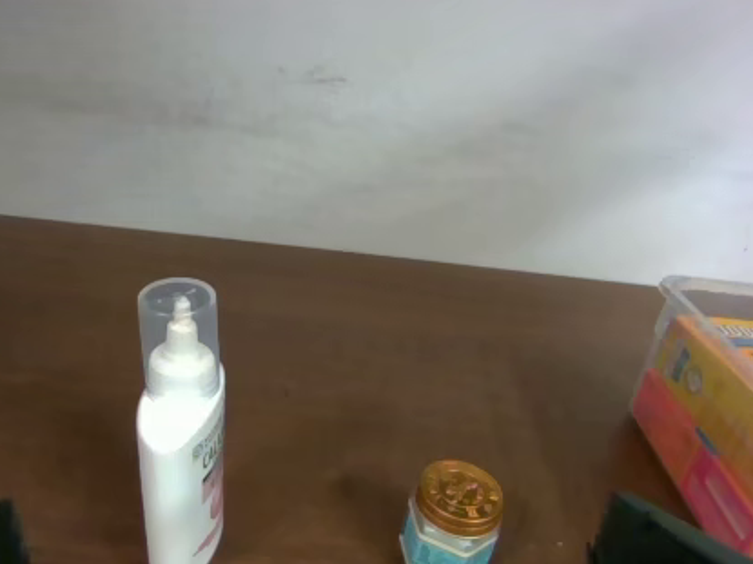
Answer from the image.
> By how much should the gripper move forward to bring its tips level with the container located at (x=449, y=535)? Give it in centimeters. Use a full sentence.
For the fingertips to be even with the container located at (x=449, y=535), the arm must advance 12.3 cm.
> how far till the fingertips are even with the white bottle located at (x=182, y=399)
Give it in centimeters. Use a full sentence.
Only counting the approach direction, the white bottle located at (x=182, y=399) is forward of the fingertip plane by 11.8 cm.
> Q: lateral offset of the container located at (x=449, y=535) from the end effector's fingertips. Give it in centimeters. Use a full sentence.
Taken left-right from the claw, the container located at (x=449, y=535) is located 6.0 cm to the right.
> What side-to-side motion aligns the claw with the white bottle located at (x=182, y=399)? Give it in centimeters. Use a full sentence.
The arm's lateral step to align the jaws with the white bottle located at (x=182, y=399) is 5.1 cm to the left.
